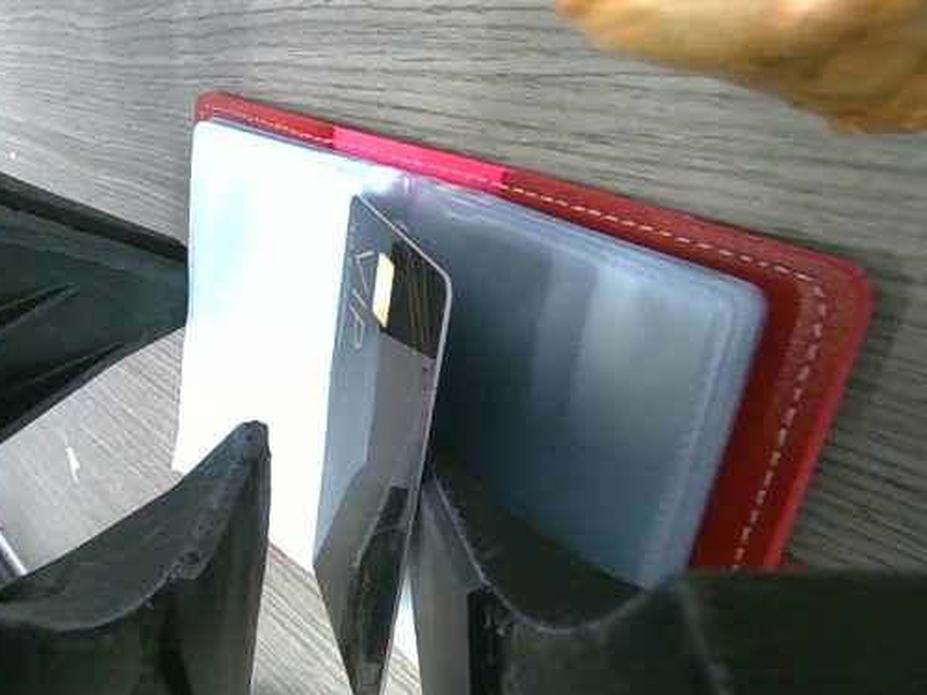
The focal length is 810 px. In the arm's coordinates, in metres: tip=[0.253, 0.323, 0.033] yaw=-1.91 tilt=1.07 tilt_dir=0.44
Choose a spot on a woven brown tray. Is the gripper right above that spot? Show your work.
Woven brown tray: at (766, 21)
Spot straight below the gripper: (355, 445)
Offset right in the picture ~ 0.093 m
Offset up in the picture ~ 0.056 m
Picture right, in the arm's axes = (cos(yaw), sin(yaw)) = (cos(-1.91), sin(-1.91)) = (-0.333, -0.943)
Picture up, in the arm's axes = (-sin(yaw), cos(yaw)) = (0.943, -0.333)
Move = offset right * picture right + offset up * picture up = 0.093 * (-0.333, -0.943) + 0.056 * (0.943, -0.333) = (0.022, -0.106) m
Target = tip + move = (0.253, 0.323) + (0.022, -0.106) = (0.275, 0.217) m
Distance to move = sqrt(0.022**2 + (-0.106)**2) = 0.108 m
Lined up (within 0.02 m)? 0.108 >= 0.02, so no
